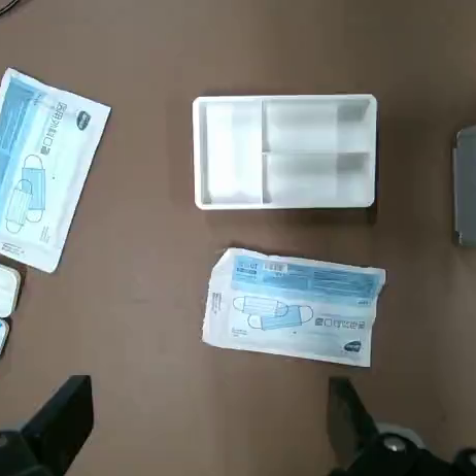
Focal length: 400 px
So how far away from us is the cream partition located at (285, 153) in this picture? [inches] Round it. 21 inches
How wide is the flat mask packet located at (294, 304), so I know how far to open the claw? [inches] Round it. 6 inches
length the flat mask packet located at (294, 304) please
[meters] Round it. 0.24 meters
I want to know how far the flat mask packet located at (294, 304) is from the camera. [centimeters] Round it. 56 centimeters
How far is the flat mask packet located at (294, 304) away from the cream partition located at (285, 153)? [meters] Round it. 0.21 meters
